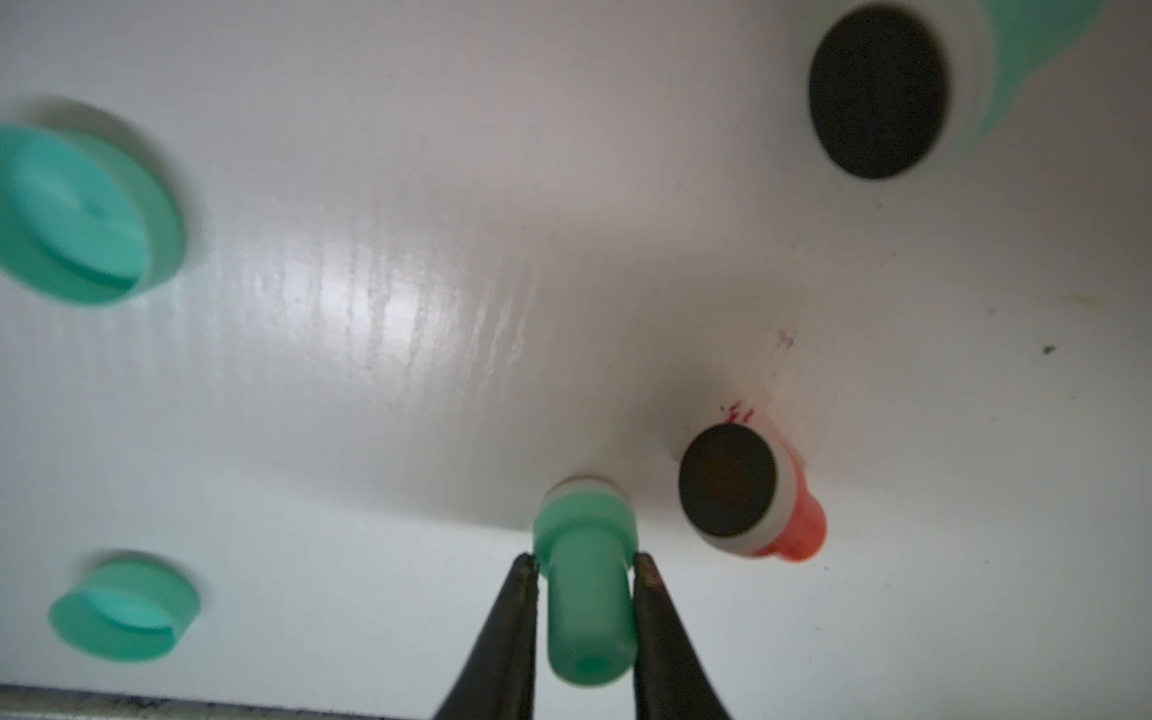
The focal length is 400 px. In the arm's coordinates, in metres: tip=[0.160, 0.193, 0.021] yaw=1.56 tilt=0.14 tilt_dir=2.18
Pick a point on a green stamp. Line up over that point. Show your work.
Green stamp: pixel (585, 623)
Spot straight below the gripper: (588, 582)
Error right in the image ≈ -0.002 m
Error up in the image ≈ 0.012 m (measured parallel to the ground, though from here the point appears below the landing spot)
Image right, in the arm's axes = (cos(yaw), sin(yaw)) = (cos(1.56), sin(1.56)) = (0.011, 1.000)
Image up, in the arm's axes = (-sin(yaw), cos(yaw)) = (-1.000, 0.011)
Move = error right × image right + error up × image up = -0.002 × (0.011, 1.000) + 0.012 × (-1.000, 0.011) = (-0.012, -0.002) m
New position = tip + move = (0.160, 0.193) + (-0.012, -0.002) = (0.148, 0.191) m
Distance to move = √((-0.012)² + (-0.002)²) = 0.012 m
Lined up before the move (within 0.02 m)? 0.012 < 0.02, so yes
